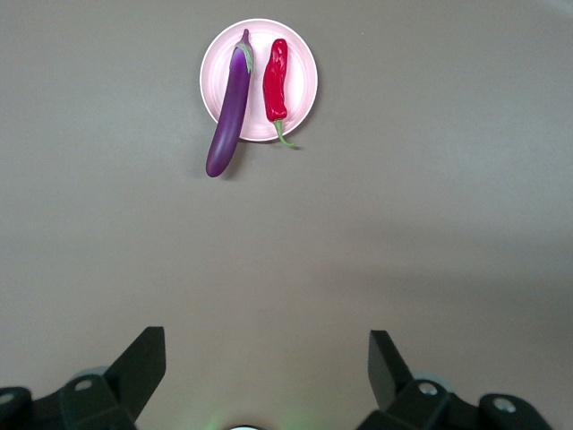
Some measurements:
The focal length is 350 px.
Query: Camera distance of point column 202, row 405 in cm? Return JSON.
Result: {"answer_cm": 69.3}
Query: Please report the distance between the lens and point column 100, row 98. Give it in cm. Return JSON.
Result: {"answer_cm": 61.2}
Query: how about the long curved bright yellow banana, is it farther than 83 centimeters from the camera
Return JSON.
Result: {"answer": null}
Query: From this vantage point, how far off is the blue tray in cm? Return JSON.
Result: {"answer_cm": null}
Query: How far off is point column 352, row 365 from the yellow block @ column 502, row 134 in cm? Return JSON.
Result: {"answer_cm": null}
Query: Between point column 218, row 307 and the pink plate @ column 300, row 72, what's the distance in cm? Return JSON.
Result: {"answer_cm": 45.2}
